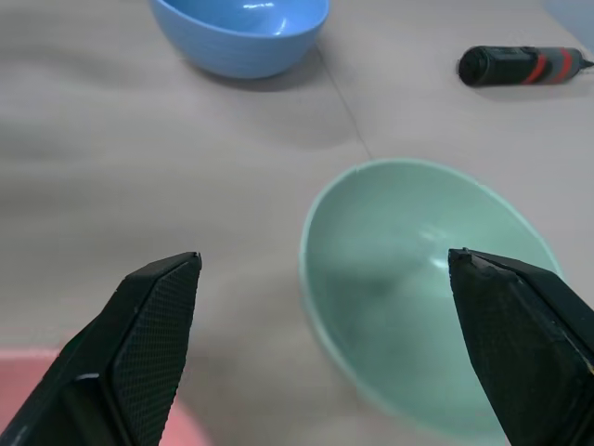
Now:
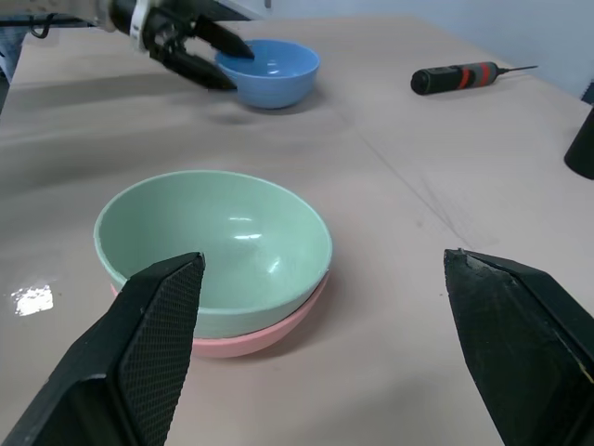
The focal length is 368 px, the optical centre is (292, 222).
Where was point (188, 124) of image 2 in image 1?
[90, 84]
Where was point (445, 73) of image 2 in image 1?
[512, 60]
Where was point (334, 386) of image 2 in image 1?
out of view
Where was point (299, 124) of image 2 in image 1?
[280, 113]
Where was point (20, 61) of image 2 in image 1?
out of view
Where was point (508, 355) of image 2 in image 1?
on the gripper
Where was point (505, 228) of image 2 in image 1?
hidden
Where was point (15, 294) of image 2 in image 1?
out of view
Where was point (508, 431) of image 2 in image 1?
on the gripper
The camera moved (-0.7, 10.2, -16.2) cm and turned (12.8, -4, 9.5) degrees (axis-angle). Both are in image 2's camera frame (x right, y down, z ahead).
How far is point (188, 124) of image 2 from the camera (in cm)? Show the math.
Same point in image 1: (90, 84)
Lens distortion: small
Without the rotation = (90, 84) rotated by (-12.8, 4, -9.5) degrees = (119, 204)
Parallax in y = 204 - 124 = 80 px
Pixels from centre = 204 - 222 = -18 px
Depth = (focal length × move down - pixels from centre × move ahead) / parallax = (368 × 10.2 - (-18) × (-16.2)) / 80 = (3753.6 - 291.6) / 80 = 3462 / 80 = 43.3 cm
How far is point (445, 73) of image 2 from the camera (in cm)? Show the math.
Same point in image 1: (512, 60)
Lens distortion: small
Without the rotation = (512, 60) rotated by (-12.8, 4, -9.5) degrees = (506, 112)
Parallax in x = 506 - 445 = 61 px
Pixels from centre = 506 - 292 = 214 px
Depth = (focal length × move right - pixels from centre × move ahead) / parallax = (368 × (-0.7) - 214 × (-16.2)) / 61 = (-257.6 - (-3466.8)) / 61 = 3209.2 / 61 = 52.6 cm
